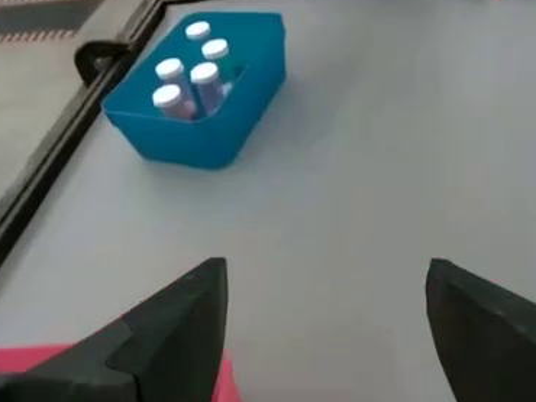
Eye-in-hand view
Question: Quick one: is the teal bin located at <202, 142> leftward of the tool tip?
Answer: Yes.

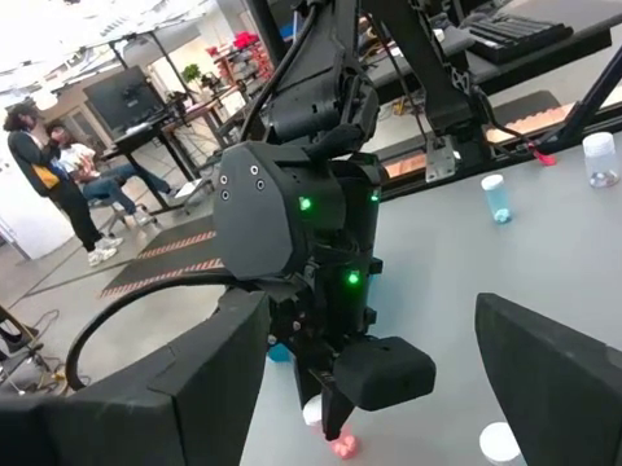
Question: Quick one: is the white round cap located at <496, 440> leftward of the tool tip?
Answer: No.

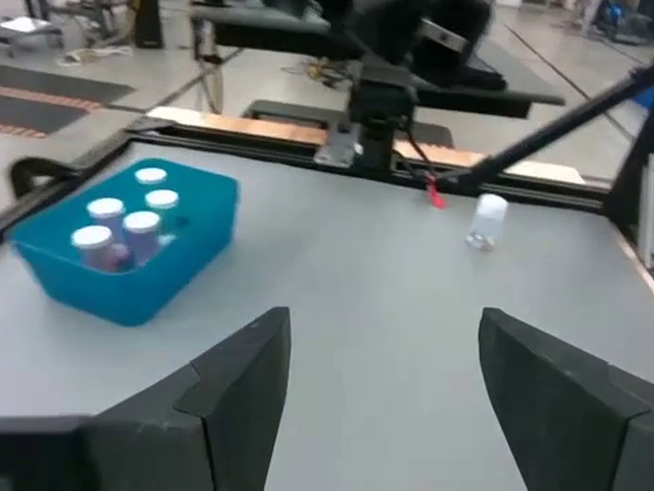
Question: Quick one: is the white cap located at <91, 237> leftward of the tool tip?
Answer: Yes.

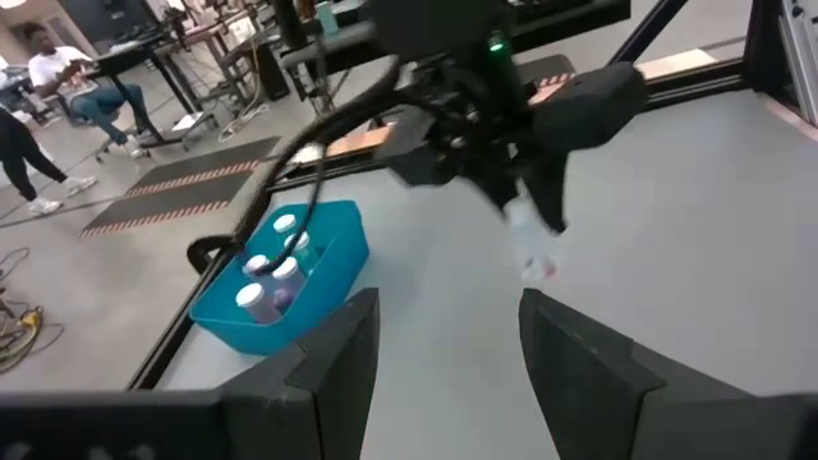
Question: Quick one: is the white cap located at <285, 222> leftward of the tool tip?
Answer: Yes.

